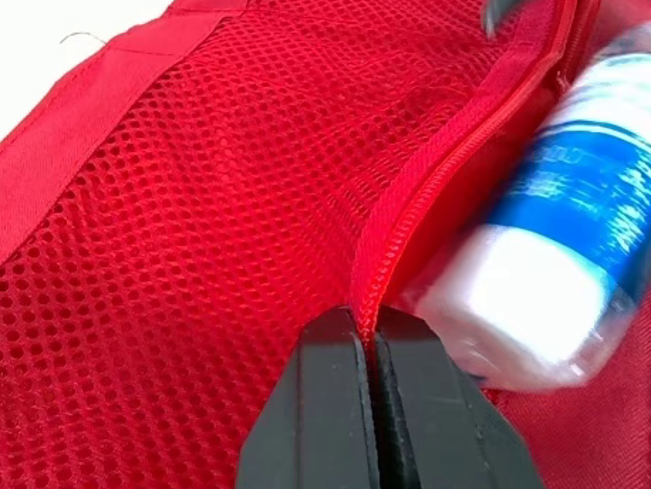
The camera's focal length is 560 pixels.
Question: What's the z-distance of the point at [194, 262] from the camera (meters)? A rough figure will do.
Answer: 0.13 m

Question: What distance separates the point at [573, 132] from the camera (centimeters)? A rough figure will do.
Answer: 13 cm

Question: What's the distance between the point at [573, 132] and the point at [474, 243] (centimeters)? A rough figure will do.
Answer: 4 cm

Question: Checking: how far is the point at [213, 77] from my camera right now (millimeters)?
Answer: 170 mm

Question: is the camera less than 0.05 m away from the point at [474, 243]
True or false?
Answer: false

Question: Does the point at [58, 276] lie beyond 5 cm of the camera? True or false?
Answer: true

